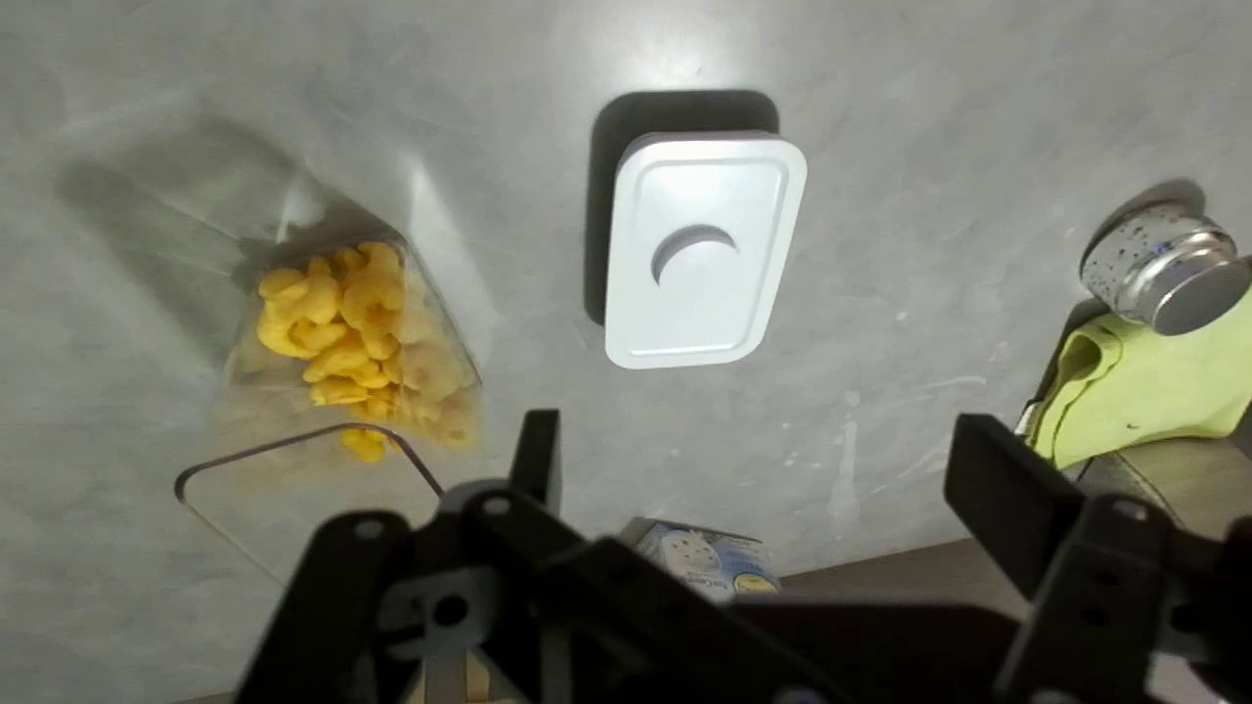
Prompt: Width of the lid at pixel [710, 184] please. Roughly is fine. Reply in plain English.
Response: About 11 cm, judging by the image.

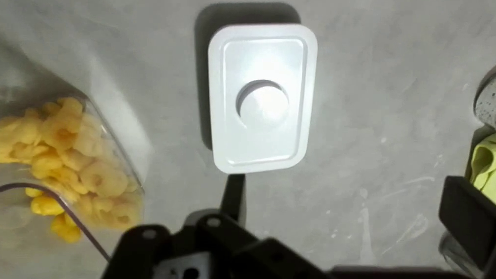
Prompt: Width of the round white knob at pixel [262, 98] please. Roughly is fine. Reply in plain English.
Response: About 5 cm, judging by the image.

